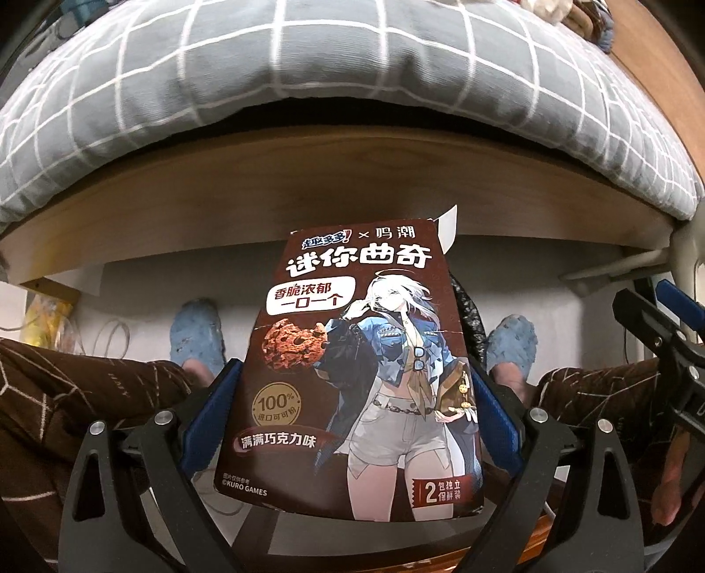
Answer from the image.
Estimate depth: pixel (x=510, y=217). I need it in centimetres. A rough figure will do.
28 centimetres
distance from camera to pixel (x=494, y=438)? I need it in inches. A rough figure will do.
3 inches
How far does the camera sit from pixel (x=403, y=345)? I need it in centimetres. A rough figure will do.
9 centimetres
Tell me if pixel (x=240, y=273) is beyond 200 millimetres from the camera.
Yes
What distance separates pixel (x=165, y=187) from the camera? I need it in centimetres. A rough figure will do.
17 centimetres
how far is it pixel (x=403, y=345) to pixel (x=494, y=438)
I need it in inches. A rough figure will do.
2 inches
